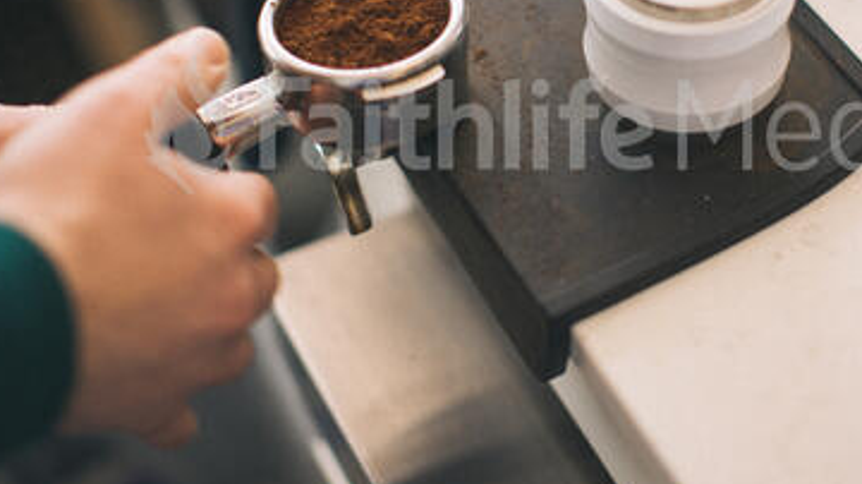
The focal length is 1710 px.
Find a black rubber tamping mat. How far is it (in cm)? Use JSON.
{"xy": [597, 200], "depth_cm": 54.7}
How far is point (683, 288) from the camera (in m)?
0.54
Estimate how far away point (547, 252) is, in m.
0.53
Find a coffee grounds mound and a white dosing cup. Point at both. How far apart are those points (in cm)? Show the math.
Coffee grounds mound: pixel (362, 17), depth ≈ 54.6 cm
White dosing cup: pixel (688, 10), depth ≈ 51.3 cm
Offset across the image ≈ 10.2 cm
Depth offset = 54.6 - 51.3 = 3.3 cm
Distance = √(offset across the image² + depth offset²) = √(10.2² + 3.3²) = 10.7 cm
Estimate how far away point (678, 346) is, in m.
0.52
